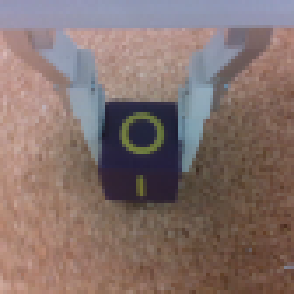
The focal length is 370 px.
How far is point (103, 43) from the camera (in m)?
0.26
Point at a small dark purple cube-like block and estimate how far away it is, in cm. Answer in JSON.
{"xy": [138, 159], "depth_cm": 16.4}
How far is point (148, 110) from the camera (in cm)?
17.4
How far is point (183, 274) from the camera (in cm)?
16.9
